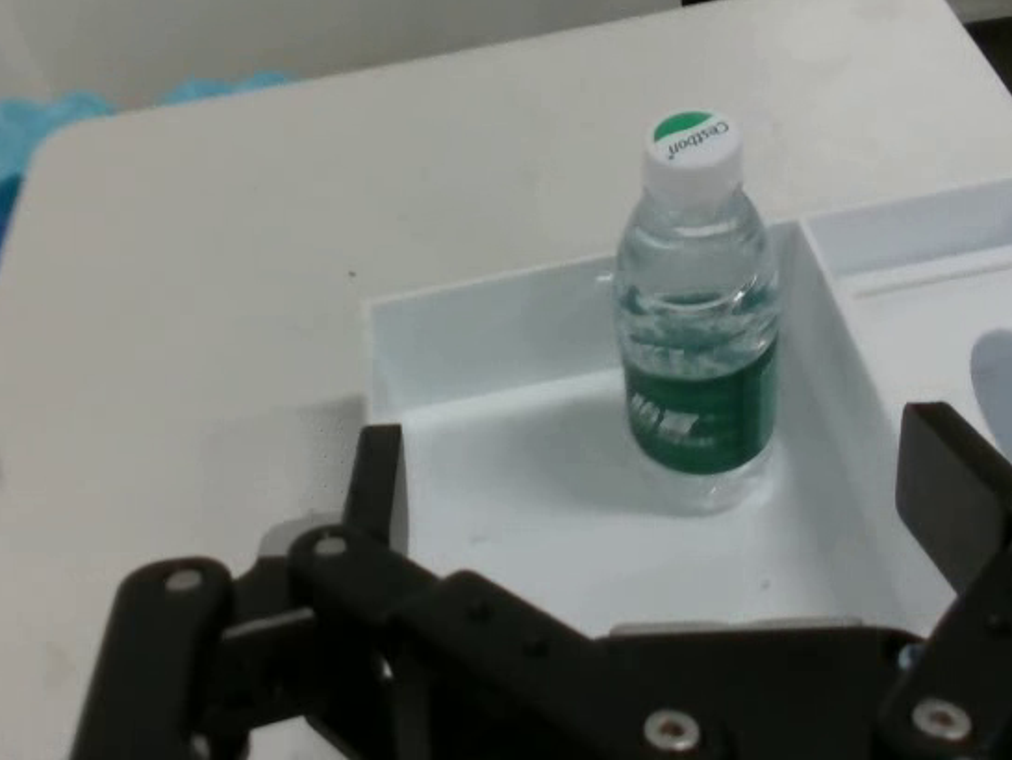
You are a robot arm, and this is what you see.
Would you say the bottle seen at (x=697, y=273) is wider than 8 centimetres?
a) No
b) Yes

a)

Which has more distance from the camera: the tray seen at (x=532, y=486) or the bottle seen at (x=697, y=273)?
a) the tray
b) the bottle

a)

